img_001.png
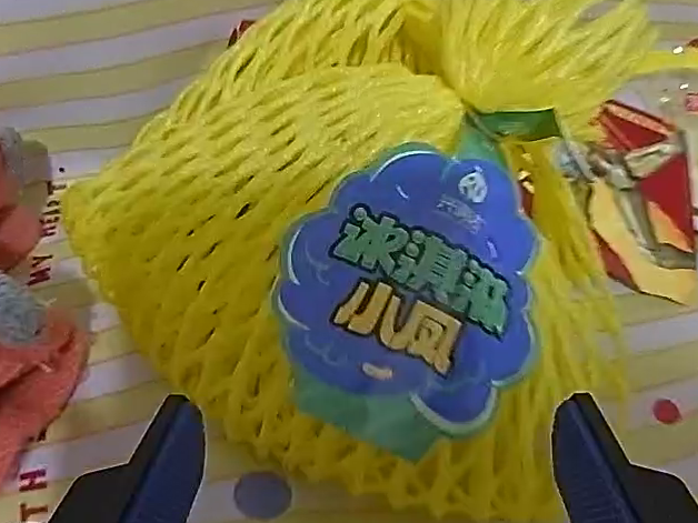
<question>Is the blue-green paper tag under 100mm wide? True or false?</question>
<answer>true</answer>
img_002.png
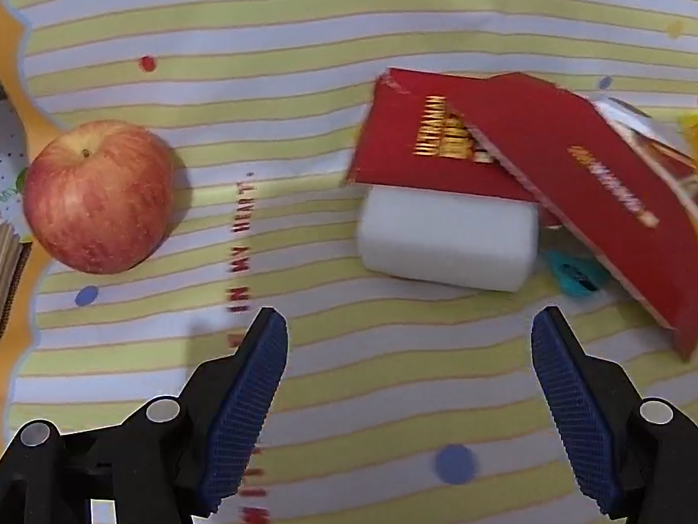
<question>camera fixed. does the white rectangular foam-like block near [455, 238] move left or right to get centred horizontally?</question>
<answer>left</answer>
